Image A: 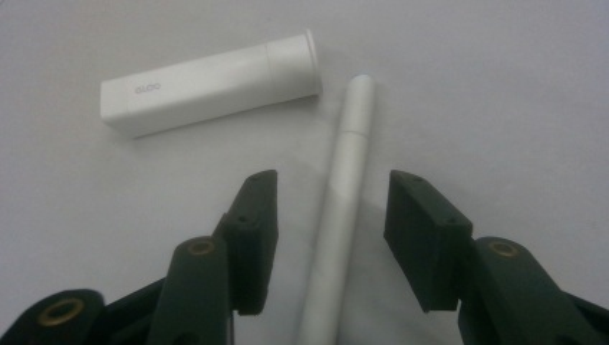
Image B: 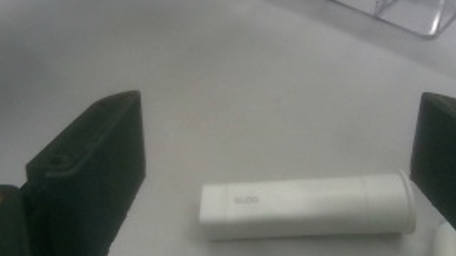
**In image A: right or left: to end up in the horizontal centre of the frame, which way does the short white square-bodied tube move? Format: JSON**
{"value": "right"}

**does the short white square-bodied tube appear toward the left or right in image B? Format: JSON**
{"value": "right"}

